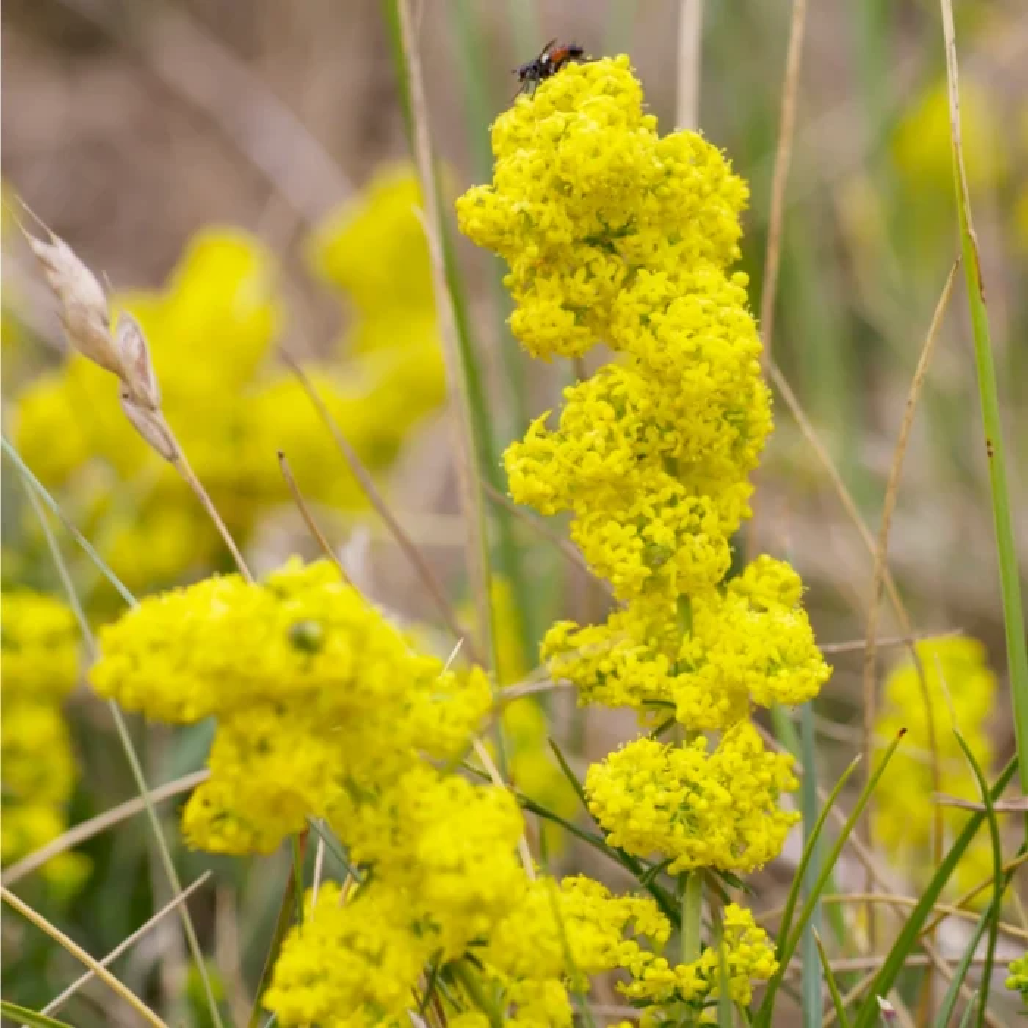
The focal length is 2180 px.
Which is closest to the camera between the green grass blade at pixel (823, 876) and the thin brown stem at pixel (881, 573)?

The nearer one is the green grass blade.

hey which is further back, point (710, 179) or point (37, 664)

Point (37, 664).

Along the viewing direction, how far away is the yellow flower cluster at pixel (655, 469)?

The depth is 19.0 centimeters.

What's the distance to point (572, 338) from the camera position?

19.1 centimeters, roughly.

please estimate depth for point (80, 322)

The camera is 20.9 centimeters from point (80, 322).

